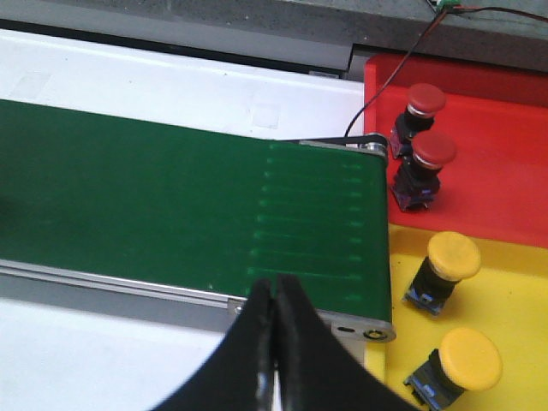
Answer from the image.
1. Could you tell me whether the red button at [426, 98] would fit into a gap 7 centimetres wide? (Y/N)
Y
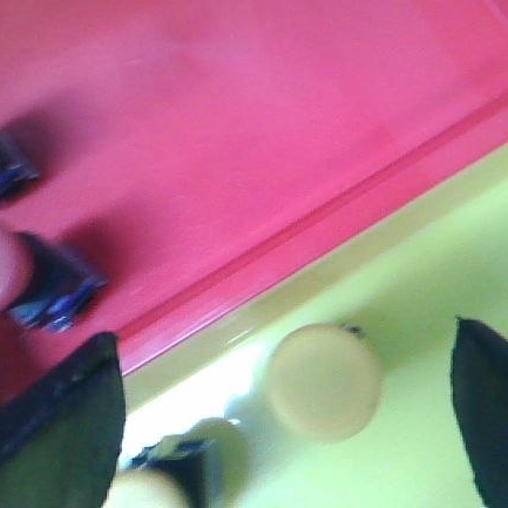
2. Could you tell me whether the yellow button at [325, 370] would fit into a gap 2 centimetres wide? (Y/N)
N
